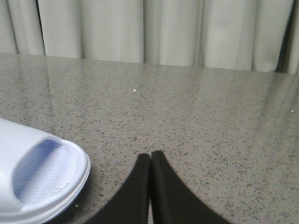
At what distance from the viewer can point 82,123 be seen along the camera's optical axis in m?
0.31

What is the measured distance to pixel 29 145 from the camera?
0.19 m

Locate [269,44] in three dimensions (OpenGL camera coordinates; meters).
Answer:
(0.295, 0.157, -0.576)

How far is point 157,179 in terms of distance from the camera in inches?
3.43

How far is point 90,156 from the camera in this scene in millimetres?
250

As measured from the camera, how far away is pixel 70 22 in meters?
0.59

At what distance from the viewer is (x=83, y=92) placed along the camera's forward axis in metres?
0.41

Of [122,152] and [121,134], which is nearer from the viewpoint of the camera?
[122,152]

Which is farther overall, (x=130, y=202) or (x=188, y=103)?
(x=188, y=103)

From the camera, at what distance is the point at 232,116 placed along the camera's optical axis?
0.36m

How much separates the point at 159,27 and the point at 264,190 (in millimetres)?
468

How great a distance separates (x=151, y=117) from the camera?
0.34 m

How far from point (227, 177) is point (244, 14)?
45.6 centimetres

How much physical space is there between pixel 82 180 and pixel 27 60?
1.596 ft

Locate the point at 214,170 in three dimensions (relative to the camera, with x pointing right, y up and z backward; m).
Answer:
(0.066, -0.067, -0.240)

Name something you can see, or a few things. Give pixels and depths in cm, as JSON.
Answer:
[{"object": "slipper", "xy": [37, 177], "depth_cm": 18.9}]

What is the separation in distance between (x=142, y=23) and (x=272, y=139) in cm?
41.7

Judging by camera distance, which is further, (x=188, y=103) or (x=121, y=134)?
(x=188, y=103)
